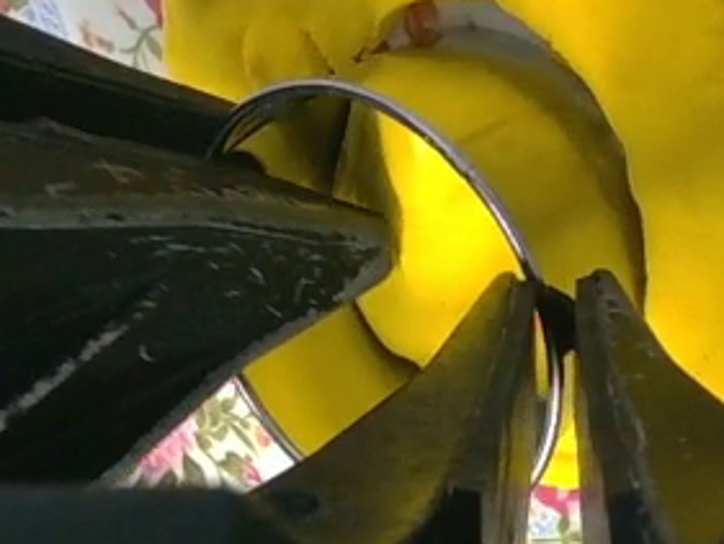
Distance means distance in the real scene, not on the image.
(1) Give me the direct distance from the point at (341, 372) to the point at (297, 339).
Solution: Roughly 1.0 cm in a straight line.
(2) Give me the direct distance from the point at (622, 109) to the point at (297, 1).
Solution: Roughly 6.5 cm in a straight line.
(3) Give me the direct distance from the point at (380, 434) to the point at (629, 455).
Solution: Roughly 2.1 cm in a straight line.
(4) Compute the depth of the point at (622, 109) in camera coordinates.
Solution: About 15.2 cm.
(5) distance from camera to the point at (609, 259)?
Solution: Its depth is about 15.6 cm.
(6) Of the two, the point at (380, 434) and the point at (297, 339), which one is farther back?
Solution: My answer is the point at (297, 339).
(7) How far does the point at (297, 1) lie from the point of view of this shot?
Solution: Estimated at 19.0 cm.
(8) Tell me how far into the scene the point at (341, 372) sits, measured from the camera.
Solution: Roughly 20.1 cm.
